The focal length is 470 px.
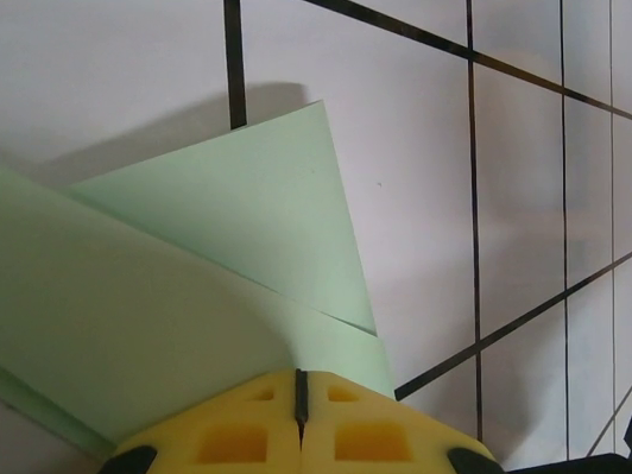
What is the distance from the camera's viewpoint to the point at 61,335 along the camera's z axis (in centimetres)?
6.6

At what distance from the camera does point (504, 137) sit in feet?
0.590

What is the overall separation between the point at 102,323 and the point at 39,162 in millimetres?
25

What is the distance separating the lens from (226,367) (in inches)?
3.41

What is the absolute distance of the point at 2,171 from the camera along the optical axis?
60 millimetres

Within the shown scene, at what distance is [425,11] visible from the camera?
13.7 cm

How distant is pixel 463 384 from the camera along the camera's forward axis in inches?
6.31

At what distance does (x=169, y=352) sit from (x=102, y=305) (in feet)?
0.047

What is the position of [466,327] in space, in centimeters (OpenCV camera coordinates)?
(5.0, 3.0, 16.0)

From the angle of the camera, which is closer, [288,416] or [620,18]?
[288,416]

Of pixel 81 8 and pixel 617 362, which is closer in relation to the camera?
pixel 81 8

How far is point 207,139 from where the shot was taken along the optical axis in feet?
0.273

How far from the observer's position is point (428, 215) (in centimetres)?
14.0

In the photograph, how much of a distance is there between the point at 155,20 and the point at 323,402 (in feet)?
0.226

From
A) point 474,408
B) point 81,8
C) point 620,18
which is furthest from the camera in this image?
point 620,18

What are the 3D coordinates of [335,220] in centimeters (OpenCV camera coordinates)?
(0.4, -0.4, 10.9)

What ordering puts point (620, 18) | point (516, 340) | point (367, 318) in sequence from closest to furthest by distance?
point (367, 318), point (516, 340), point (620, 18)

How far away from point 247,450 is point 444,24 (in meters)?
0.132

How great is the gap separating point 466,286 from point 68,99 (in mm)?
132

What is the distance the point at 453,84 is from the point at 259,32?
0.080 meters

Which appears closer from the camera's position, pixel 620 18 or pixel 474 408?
pixel 474 408

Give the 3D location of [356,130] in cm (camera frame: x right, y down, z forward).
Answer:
(1.0, -2.6, 11.5)

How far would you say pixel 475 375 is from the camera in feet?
0.548
